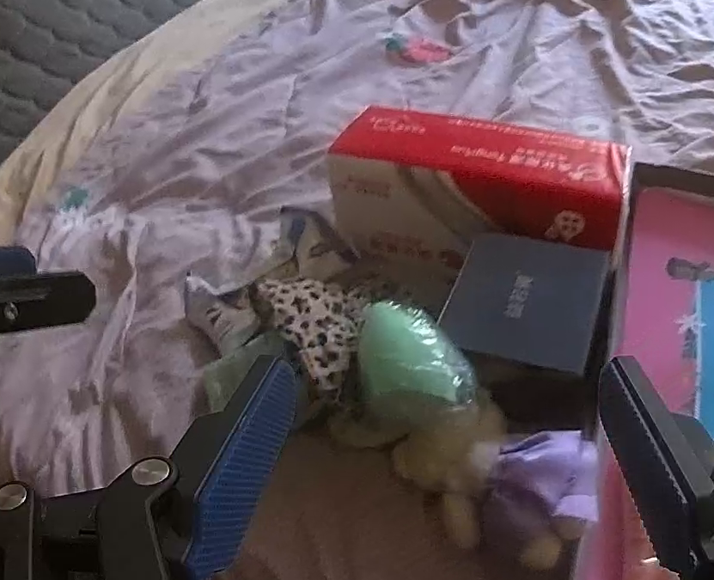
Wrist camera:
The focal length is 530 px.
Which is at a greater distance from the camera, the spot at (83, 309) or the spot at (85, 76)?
the spot at (85, 76)
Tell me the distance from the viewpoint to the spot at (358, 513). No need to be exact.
247 millimetres
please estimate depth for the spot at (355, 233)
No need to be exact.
345 millimetres
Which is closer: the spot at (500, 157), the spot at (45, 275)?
the spot at (45, 275)
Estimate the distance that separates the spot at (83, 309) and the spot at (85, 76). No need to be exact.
586 millimetres
